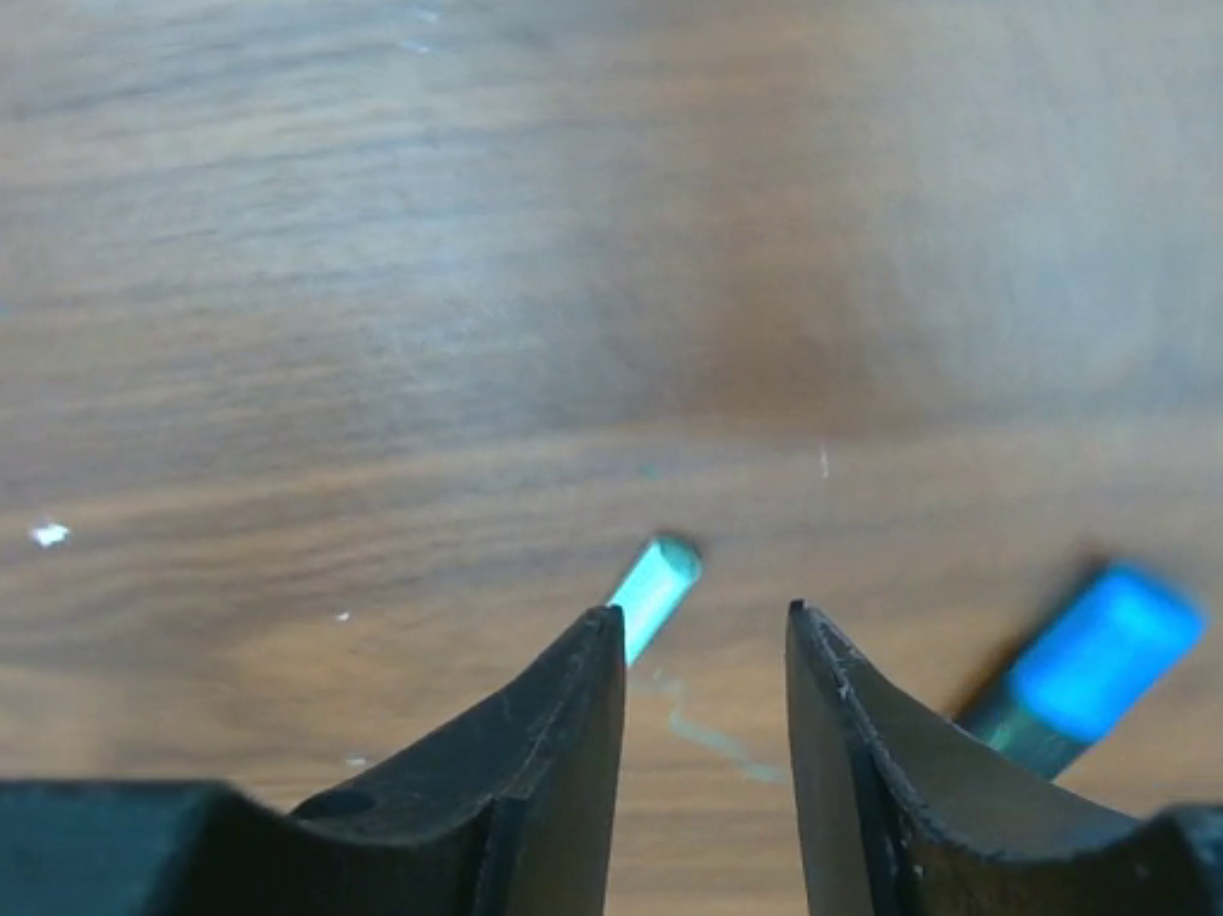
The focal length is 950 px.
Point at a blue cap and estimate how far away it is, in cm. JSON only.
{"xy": [1132, 626], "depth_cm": 18.9}
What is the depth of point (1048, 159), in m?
0.160
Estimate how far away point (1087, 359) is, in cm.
17.8
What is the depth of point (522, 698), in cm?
10.4
